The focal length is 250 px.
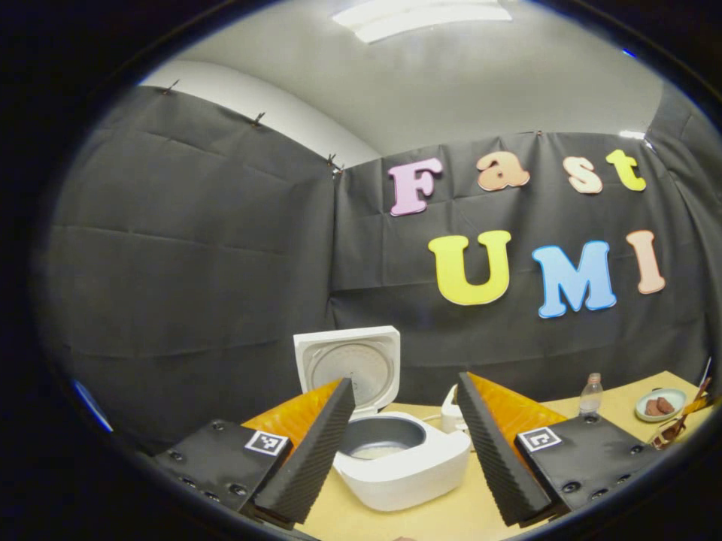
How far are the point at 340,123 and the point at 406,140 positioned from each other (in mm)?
923

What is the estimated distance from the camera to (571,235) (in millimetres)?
676

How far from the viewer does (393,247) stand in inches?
44.24

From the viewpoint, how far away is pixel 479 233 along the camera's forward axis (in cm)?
90.6

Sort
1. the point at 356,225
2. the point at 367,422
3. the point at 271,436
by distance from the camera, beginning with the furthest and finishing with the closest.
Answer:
the point at 356,225 > the point at 367,422 > the point at 271,436

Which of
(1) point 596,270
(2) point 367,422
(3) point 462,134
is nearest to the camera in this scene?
(2) point 367,422

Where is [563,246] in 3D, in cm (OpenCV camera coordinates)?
(79.1, -11.3, 69.6)

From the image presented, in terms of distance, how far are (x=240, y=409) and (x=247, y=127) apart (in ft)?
4.590

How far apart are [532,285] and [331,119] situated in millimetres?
3046

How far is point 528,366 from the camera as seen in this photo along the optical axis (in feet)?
2.303

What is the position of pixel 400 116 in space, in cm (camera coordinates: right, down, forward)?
(36.7, -207.0, 225.7)

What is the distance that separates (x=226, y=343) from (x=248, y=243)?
0.456 metres

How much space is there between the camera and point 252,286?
2.967 feet

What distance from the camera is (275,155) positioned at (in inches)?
42.21

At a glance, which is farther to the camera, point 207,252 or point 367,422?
point 207,252

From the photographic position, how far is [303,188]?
1.234 m

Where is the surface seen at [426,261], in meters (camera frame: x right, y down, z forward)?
(0.282, -0.043, 1.016)

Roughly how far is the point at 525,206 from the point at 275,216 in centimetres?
112.0

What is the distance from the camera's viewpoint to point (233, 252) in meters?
0.849

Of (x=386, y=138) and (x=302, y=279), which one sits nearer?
(x=302, y=279)

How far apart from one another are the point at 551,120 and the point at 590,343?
258.4 centimetres

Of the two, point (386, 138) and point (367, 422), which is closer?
point (367, 422)

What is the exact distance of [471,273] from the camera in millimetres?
901
